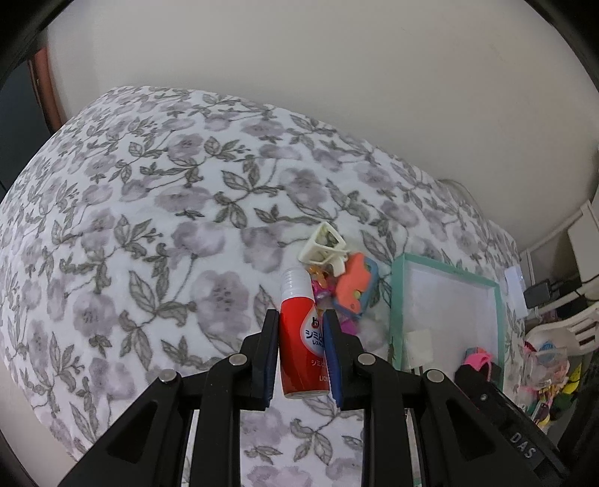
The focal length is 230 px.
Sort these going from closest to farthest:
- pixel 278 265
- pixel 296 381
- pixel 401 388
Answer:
pixel 401 388 → pixel 296 381 → pixel 278 265

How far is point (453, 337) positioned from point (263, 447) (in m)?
0.282

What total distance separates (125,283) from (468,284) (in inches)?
19.34

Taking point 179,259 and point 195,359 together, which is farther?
point 179,259

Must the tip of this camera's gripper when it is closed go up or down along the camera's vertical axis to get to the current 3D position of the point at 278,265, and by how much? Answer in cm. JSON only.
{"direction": "up", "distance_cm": 2.6}

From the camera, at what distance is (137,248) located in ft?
0.755

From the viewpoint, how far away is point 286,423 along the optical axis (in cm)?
18.8

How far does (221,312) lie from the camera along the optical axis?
0.737 feet

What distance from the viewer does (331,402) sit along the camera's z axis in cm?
20.6

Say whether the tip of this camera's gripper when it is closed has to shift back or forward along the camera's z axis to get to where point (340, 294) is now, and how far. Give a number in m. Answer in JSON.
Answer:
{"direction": "forward", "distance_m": 0.107}

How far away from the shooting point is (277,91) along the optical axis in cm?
39.4

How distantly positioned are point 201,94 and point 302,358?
1.832ft

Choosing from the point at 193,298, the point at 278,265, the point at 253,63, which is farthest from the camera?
the point at 253,63

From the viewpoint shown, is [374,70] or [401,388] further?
[374,70]

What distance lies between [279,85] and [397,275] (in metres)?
0.428

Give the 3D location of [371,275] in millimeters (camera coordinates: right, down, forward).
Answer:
(85, 21, 257)

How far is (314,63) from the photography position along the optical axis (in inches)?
12.71

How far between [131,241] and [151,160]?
150mm

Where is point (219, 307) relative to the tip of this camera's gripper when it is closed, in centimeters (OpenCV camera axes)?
(-8.2, 1.8, 9.5)

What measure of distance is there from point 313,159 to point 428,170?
0.922 feet

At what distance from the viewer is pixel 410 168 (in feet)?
1.306

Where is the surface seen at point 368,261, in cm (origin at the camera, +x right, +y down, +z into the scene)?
(8.3, 0.5, 26.3)

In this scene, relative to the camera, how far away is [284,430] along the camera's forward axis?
18.4cm

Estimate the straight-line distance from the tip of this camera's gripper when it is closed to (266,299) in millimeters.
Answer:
115

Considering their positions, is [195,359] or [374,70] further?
[374,70]

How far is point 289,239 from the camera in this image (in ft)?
0.899

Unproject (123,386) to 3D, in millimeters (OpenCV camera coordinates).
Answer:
(-186, 137, 162)
